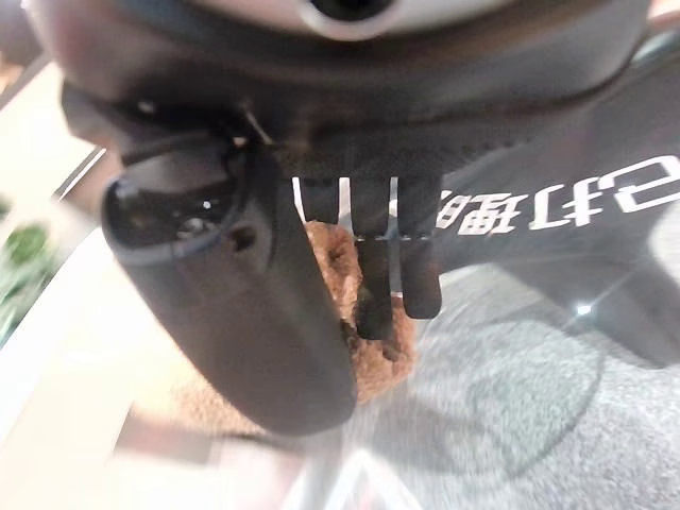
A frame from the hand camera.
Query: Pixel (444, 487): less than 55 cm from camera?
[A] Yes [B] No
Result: [A] Yes
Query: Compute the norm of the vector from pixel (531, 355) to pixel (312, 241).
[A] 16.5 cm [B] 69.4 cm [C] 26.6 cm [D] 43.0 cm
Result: [D] 43.0 cm
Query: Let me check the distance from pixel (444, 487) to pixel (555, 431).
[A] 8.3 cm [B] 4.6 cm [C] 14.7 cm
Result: [C] 14.7 cm
